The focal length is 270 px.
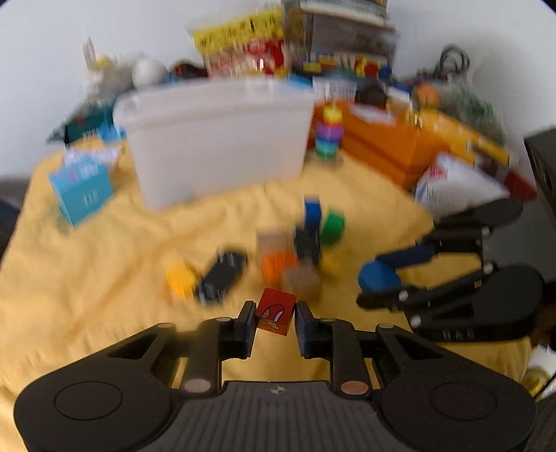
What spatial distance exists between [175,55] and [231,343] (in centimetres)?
79.8

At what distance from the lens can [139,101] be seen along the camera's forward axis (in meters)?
0.347

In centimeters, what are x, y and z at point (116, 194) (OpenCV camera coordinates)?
(-23.7, -5.0, 33.8)

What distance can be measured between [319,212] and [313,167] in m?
0.170

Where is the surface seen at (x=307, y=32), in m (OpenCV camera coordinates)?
(0.074, -0.478, 0.525)

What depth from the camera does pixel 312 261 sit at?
10.05 inches

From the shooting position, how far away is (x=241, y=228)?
0.305 m

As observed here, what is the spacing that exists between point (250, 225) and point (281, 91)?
25.1cm

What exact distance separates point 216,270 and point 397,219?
0.821 feet

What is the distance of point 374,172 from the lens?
43.4 cm

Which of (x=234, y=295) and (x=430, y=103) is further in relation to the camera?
(x=430, y=103)

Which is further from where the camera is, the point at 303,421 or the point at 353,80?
the point at 353,80

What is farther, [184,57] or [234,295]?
[184,57]

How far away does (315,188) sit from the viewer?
39.0 centimetres

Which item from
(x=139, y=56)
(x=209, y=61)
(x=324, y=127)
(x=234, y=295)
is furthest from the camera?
(x=209, y=61)

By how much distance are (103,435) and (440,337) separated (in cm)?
16.0

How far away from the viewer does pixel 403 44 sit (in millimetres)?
562

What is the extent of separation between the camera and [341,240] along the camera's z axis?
0.300 m

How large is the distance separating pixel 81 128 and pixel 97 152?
15.0cm

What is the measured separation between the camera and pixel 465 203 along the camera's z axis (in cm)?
31.2

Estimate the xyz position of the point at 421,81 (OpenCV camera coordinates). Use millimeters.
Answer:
(333, -346, 491)

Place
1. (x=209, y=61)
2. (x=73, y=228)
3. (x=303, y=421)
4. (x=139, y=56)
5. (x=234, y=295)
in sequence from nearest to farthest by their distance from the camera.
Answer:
(x=303, y=421), (x=234, y=295), (x=73, y=228), (x=139, y=56), (x=209, y=61)

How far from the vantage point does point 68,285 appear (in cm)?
20.7
